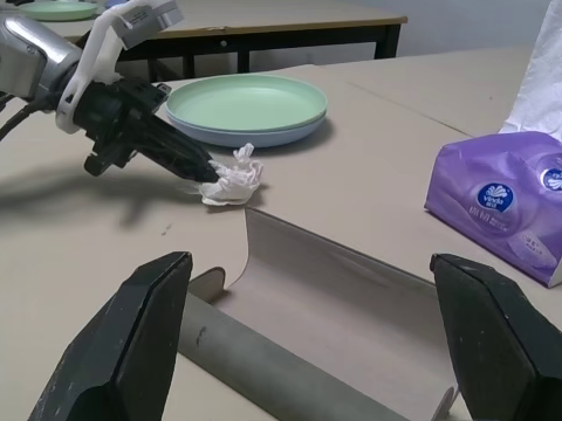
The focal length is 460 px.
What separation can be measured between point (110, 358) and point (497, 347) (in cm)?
7.4

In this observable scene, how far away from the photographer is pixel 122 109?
0.34 meters

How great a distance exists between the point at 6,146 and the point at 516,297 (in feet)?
1.67

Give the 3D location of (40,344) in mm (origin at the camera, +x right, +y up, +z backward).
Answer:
(-134, -75, -249)

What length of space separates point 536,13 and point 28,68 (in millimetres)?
1554

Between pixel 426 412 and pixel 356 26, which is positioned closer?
pixel 426 412

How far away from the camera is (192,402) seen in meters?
0.23

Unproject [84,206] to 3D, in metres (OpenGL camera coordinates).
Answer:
(-0.164, 0.004, -0.382)

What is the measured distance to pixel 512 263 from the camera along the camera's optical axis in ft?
1.13

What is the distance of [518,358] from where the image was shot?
8.4cm

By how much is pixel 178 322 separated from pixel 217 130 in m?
0.39

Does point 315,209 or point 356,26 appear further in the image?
point 356,26

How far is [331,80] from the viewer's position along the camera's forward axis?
78.0cm

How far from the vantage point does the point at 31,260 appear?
315mm

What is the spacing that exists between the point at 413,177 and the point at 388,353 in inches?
9.77

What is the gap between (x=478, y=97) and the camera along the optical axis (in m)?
0.73

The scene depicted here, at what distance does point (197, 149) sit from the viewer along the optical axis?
382 millimetres

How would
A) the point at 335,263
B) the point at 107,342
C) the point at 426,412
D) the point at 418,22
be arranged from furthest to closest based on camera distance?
the point at 418,22 > the point at 335,263 > the point at 426,412 > the point at 107,342

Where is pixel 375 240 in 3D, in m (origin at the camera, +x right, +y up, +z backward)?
(0.074, -0.023, -0.366)

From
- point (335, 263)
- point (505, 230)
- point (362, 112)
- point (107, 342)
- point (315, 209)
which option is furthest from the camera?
point (362, 112)

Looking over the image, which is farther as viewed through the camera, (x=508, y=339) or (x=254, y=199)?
(x=254, y=199)

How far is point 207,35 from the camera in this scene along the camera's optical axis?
1.19 meters

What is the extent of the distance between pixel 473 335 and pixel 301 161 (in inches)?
15.55
